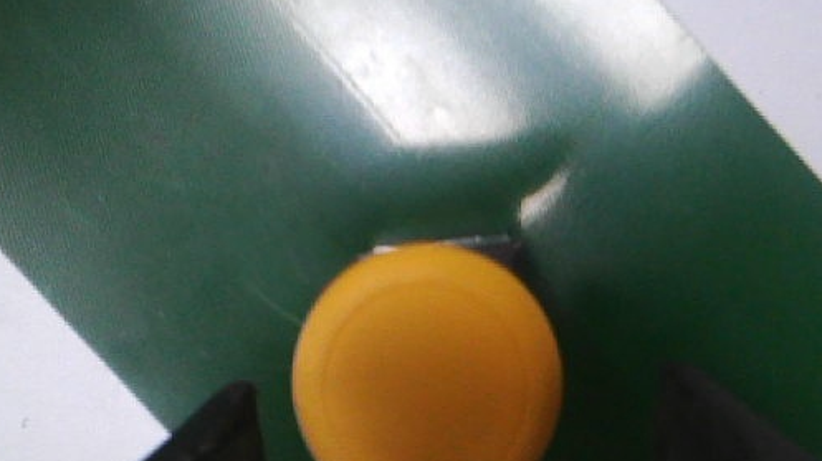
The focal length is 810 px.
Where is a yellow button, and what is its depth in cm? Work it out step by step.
Location: (427, 362)
Edges: (293, 383), (561, 383)
Size in pixels = 561 - 293 = 268 px
Real size: about 4.0 cm
Distance = focal length * real size / size in pixels = 810 * 4.0 / 268 = 12.1 cm
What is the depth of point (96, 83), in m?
0.191
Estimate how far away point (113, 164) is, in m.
0.192
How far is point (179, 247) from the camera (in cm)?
19.2
